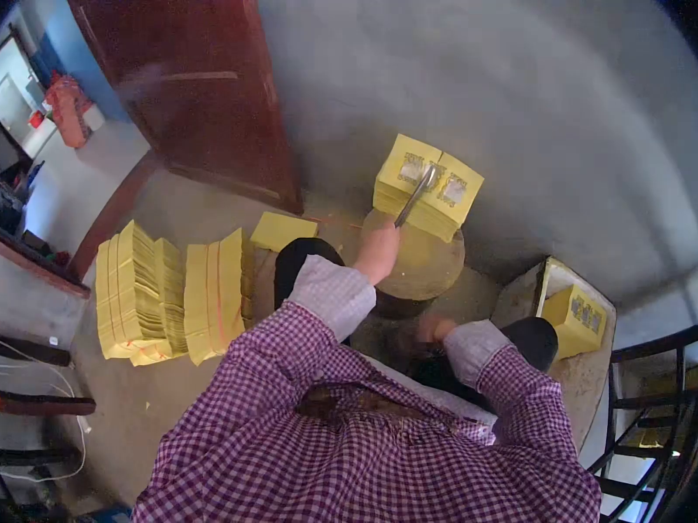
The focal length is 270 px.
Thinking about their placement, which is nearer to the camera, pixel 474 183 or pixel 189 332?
pixel 474 183

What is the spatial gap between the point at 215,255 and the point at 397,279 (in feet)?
1.928

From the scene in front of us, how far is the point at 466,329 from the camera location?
0.429 m

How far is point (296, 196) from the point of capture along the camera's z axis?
90.3cm

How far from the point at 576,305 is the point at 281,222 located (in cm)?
105.0

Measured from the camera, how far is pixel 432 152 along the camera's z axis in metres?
0.551

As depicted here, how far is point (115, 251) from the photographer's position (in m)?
0.680

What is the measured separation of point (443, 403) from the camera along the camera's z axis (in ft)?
1.335

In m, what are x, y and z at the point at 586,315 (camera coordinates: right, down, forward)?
(0.765, 0.172, 0.597)

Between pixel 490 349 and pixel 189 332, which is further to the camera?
pixel 189 332

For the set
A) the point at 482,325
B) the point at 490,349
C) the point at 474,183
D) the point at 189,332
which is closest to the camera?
the point at 490,349

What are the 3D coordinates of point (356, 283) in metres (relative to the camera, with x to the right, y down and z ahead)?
(0.011, 0.031, 0.392)

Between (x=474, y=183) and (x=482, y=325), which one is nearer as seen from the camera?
(x=482, y=325)

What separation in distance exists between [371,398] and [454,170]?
488mm

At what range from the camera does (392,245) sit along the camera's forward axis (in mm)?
465

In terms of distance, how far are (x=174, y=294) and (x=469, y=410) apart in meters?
0.969

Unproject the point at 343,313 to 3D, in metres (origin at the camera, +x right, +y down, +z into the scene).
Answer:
(-0.007, 0.072, 0.369)

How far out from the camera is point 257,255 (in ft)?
3.131

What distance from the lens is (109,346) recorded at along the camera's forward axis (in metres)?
0.569

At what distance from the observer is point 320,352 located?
1.159 feet

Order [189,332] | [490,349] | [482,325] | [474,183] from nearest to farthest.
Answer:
[490,349]
[482,325]
[474,183]
[189,332]

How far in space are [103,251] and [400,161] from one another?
1.046 m

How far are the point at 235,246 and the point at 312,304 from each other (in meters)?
0.575
